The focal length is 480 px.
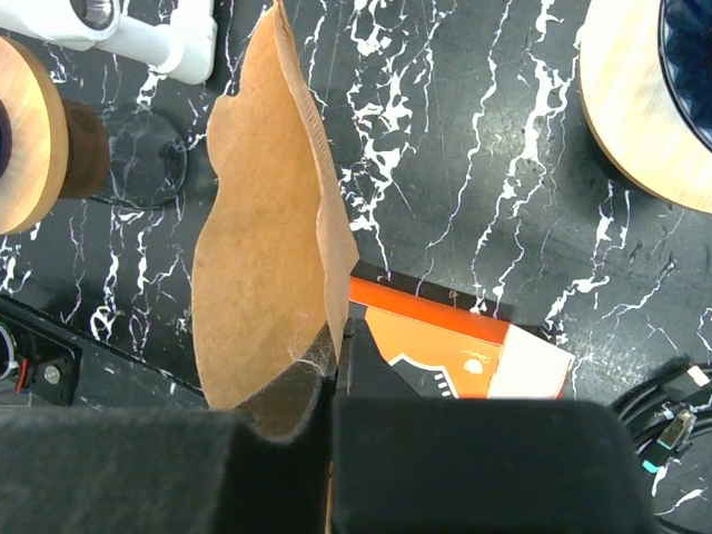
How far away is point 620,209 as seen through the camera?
0.997 ft

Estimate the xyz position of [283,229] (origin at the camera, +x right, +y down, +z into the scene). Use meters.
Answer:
(-0.018, -0.009, 0.121)

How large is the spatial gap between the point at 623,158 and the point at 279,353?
0.143 metres

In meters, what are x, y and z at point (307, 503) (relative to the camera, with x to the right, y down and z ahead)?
(-0.006, 0.029, 0.058)

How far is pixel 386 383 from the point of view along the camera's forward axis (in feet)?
0.297

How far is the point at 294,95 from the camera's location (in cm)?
11.2

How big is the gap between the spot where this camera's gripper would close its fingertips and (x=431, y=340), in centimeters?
16.3

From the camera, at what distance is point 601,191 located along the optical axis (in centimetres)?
30.7

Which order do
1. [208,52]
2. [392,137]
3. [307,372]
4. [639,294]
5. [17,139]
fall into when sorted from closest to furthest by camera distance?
[307,372]
[17,139]
[639,294]
[392,137]
[208,52]

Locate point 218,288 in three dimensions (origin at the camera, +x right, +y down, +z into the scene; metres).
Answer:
(-0.036, 0.006, 0.127)

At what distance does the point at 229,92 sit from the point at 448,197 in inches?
7.78

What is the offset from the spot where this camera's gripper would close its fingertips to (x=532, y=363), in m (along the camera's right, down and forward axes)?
(0.113, 0.040, 0.145)

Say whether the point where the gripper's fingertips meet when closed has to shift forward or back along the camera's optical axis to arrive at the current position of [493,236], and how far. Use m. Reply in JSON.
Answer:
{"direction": "forward", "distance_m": 0.185}

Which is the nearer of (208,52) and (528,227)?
(528,227)

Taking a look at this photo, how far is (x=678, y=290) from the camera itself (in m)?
0.298

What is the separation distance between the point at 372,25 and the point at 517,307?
0.741 ft

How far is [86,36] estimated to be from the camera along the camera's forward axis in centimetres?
25.2

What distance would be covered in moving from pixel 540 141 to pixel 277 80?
24.8 centimetres

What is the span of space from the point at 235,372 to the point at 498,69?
27.9 centimetres

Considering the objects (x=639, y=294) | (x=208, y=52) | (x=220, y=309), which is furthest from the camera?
(x=208, y=52)

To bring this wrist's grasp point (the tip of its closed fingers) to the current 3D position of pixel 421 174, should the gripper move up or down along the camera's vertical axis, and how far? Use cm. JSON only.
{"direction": "up", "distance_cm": 8.6}

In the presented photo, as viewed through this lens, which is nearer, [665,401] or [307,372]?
[307,372]

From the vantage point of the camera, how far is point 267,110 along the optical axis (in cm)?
11.6

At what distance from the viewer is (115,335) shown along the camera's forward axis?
0.468m

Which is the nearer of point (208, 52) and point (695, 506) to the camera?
point (695, 506)

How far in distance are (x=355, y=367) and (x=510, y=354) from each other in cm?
22.4

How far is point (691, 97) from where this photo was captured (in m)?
0.125
